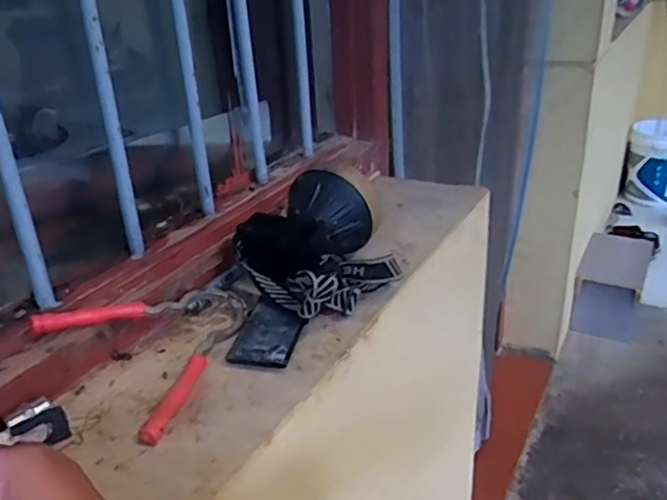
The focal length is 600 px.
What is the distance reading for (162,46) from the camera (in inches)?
22.74

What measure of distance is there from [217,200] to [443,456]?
16.76 inches

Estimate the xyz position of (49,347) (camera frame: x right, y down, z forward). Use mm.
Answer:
(-217, 75, 456)

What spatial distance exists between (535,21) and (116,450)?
119.2 cm

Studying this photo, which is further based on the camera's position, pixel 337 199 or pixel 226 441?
pixel 337 199

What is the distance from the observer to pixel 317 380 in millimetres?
472

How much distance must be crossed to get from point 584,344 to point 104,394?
1.752 m

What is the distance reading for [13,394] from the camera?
1.396 feet

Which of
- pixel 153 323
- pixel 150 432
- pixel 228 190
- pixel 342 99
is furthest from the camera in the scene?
pixel 342 99

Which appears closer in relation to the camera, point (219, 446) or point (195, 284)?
point (219, 446)

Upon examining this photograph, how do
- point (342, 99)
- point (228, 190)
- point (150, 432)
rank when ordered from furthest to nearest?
point (342, 99), point (228, 190), point (150, 432)

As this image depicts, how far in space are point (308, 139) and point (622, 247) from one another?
2.209 meters

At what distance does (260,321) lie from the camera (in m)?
0.525

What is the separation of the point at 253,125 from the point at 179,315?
24.7 centimetres

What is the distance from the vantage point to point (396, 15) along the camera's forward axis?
81.4 centimetres

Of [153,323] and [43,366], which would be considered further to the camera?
[153,323]

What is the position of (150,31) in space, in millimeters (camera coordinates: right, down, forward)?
(-175, -209, 573)

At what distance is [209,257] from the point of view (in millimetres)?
602

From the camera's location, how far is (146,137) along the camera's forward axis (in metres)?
0.622

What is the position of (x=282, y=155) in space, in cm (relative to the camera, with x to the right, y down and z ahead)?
(-6.9, -12.8, 81.5)

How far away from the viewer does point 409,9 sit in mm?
823

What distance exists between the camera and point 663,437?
1.688 metres

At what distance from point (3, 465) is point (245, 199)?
44.3 cm
